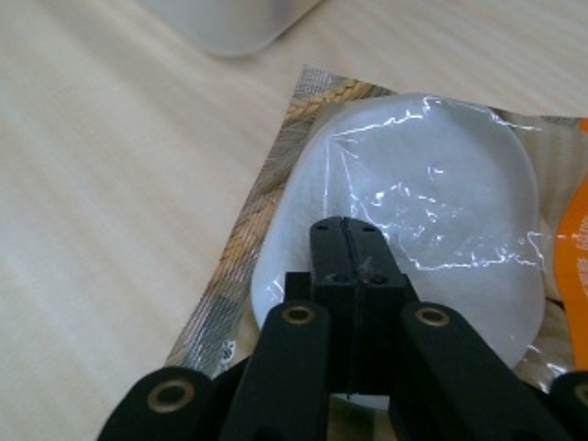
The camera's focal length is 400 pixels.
Q1. In this photo, does the pouch @ (x=427, y=195) lie less than 50 millimetres from the point the shot was taken from? (Y/N)
A1. N

Q2. In this photo, does the spot at (x=368, y=65) lie less than 90 millimetres from the point the shot was taken from? (Y/N)
A2. N

Q3. In this photo, does the spot at (x=232, y=337) lie less than 80 millimetres from the point the shot was taken from? (Y/N)
A3. N

Q4. In this photo, does the spot at (x=552, y=35) lie less than 250 millimetres from the point the shot was taken from? (Y/N)
A4. Y

Q5. In this photo, does the spot at (x=438, y=90) lie less than 80 millimetres from the point the shot was taken from? (Y/N)
A5. N

Q6. In this photo, does the spot at (x=412, y=355) lie less than 100 millimetres from the point the shot was taken from? (Y/N)
A6. Y

